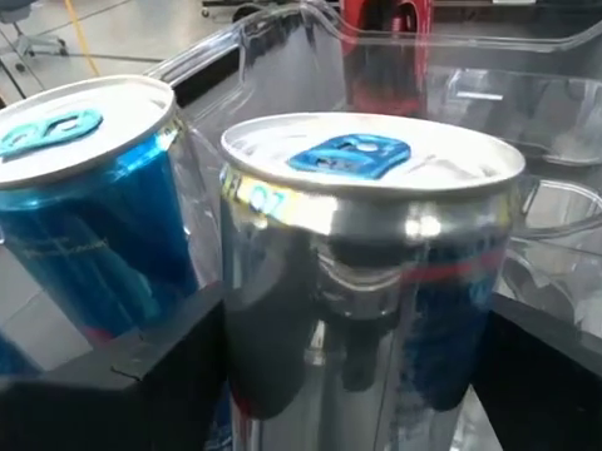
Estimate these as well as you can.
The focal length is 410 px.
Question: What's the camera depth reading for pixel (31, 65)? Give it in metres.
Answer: 3.420 metres.

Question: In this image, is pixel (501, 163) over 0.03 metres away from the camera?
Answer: Yes.

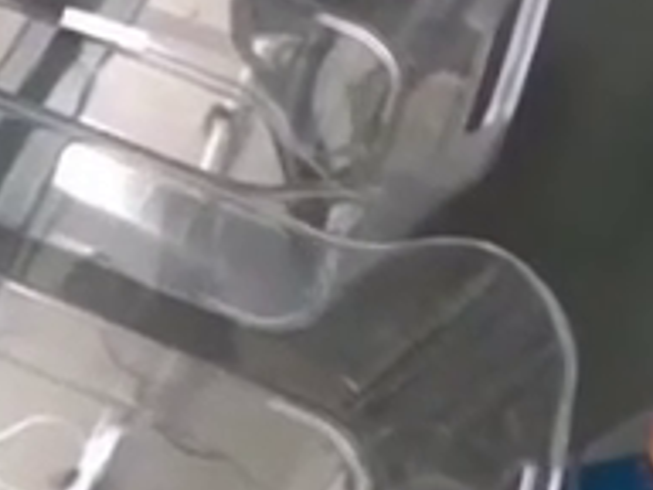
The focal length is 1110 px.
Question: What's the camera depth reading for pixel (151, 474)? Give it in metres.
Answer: 0.347 metres.

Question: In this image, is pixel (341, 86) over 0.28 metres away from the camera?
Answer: Yes.

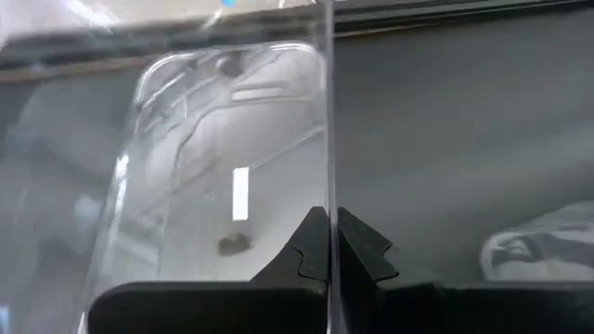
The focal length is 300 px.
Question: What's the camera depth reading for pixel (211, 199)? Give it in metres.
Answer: 0.240 metres.

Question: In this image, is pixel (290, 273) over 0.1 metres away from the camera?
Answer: No.

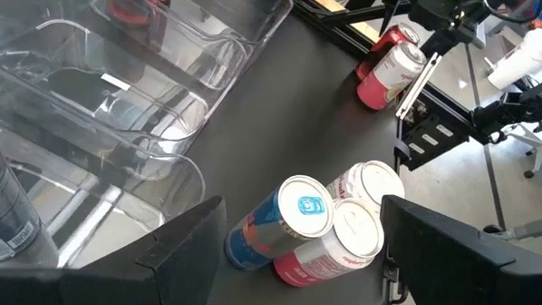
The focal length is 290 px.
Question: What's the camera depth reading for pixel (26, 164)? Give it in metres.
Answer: 0.281 metres.

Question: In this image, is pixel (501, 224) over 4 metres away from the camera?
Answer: No.

